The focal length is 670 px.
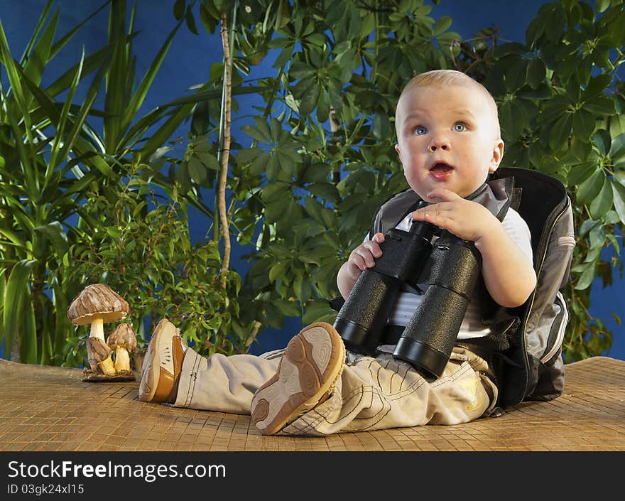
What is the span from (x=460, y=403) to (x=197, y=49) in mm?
2073

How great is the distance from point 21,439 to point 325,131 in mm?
1650

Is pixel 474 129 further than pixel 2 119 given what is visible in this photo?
No

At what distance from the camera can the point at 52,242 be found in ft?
5.83

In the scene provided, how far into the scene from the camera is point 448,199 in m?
0.95

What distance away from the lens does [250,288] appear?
2.09 meters

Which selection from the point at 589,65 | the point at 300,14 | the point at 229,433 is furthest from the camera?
the point at 300,14

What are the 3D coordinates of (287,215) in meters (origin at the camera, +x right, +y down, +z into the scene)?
(-0.07, -0.10, 1.84)

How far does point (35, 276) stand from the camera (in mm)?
1938

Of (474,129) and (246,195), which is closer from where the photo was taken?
(474,129)

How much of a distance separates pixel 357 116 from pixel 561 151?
0.66 m

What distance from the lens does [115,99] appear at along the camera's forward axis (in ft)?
6.98

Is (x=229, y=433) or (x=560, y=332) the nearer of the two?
(x=229, y=433)

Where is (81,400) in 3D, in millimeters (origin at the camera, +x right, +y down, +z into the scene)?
(-328, 212, 956)

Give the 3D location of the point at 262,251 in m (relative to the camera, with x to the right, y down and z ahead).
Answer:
(-0.16, 0.00, 2.10)

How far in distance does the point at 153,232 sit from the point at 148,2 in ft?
4.38

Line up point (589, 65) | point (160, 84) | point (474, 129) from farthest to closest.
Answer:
point (160, 84) → point (589, 65) → point (474, 129)

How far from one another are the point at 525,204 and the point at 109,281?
3.22ft

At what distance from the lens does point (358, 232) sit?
1.72 m

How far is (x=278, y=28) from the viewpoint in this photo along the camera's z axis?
1860mm

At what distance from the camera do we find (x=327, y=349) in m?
0.75

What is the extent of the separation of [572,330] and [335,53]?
1.08m

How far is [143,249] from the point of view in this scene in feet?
5.37
